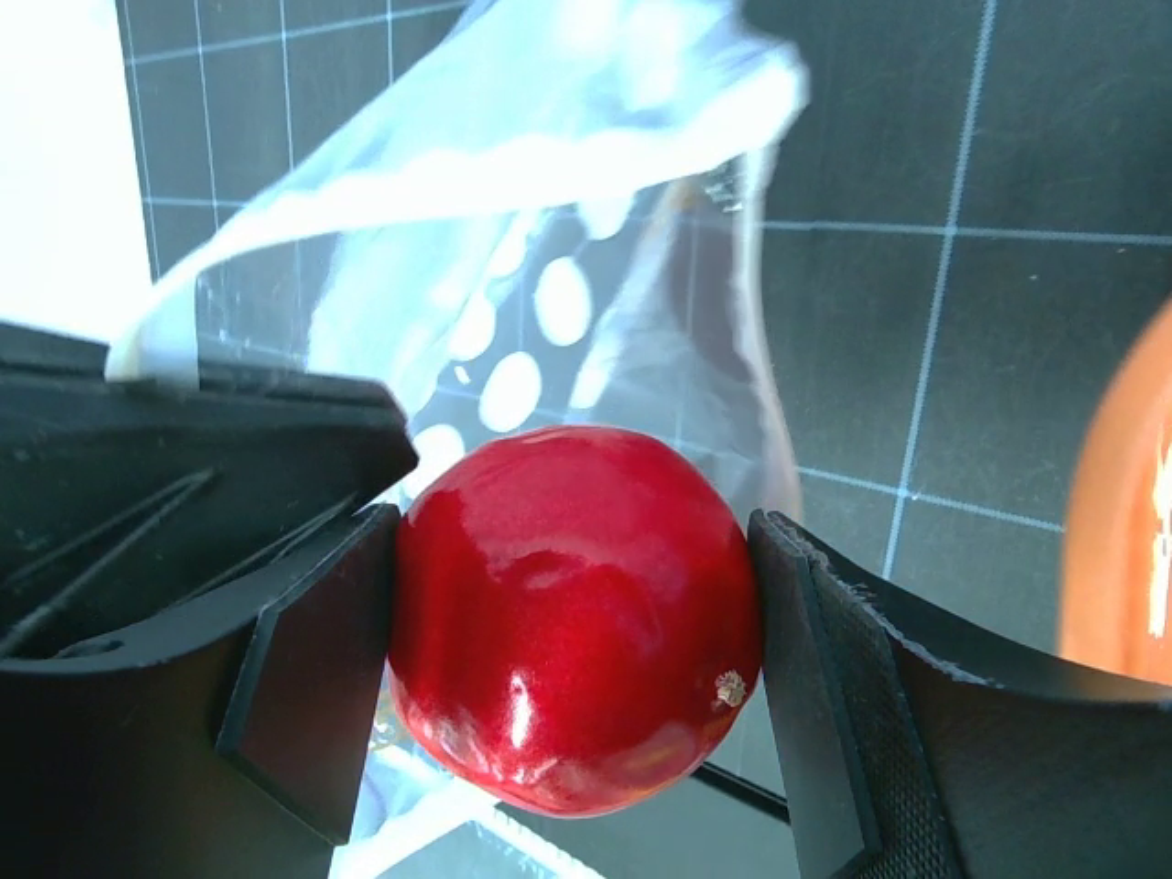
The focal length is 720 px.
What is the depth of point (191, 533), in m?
0.12
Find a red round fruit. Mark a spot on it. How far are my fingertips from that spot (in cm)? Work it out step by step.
Where the fingertips would meet: at (575, 525), depth: about 14.9 cm
Red round fruit: at (577, 612), depth: about 11.2 cm
Forward = object depth - fingertip depth = 11.2 - 14.9 = -3.7 cm
Right of the fingertips: about 0.1 cm
Down from the fingertips: about 0.9 cm
Straight-line distance = sqrt(forward^2 + right^2 + down^2) = sqrt((-3.7)^2 + 0.1^2 + 0.9^2) = 3.8 cm
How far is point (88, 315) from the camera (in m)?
0.64
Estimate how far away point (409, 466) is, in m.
0.14
